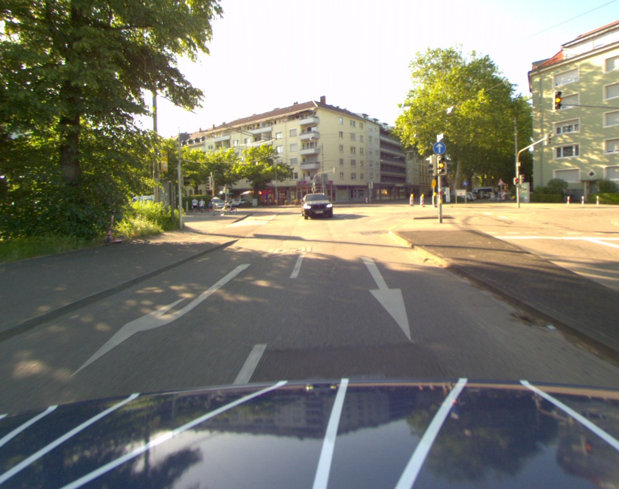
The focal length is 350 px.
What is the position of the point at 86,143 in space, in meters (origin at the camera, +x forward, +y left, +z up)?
(13.62, 8.18, 3.82)

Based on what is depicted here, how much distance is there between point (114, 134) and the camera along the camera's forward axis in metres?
13.3

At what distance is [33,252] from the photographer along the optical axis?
11.0m

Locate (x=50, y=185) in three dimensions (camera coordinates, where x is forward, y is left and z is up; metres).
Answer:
(13.86, 9.44, 2.27)

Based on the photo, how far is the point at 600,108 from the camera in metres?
33.3

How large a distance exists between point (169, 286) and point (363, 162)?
6906cm

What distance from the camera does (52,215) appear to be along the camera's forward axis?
12.8 metres

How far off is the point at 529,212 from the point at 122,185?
1869cm

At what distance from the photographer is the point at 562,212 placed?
1622 centimetres

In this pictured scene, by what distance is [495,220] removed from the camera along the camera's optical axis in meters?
13.3

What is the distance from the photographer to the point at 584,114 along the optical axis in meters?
35.0

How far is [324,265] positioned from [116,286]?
4.25 meters

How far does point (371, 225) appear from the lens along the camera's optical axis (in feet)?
44.6

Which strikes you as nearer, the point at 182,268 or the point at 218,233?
the point at 182,268

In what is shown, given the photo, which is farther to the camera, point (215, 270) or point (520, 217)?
point (520, 217)

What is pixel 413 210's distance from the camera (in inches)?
758

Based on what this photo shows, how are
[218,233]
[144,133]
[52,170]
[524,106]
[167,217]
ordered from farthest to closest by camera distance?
[524,106] > [167,217] > [218,233] > [144,133] > [52,170]

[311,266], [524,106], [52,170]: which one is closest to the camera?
[311,266]

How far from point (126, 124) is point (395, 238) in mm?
10858

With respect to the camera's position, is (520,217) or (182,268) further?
(520,217)

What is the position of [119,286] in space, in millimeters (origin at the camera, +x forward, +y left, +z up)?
(7331, 3605, -766)

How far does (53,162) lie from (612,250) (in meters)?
17.6

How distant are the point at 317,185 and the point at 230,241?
44.6 meters
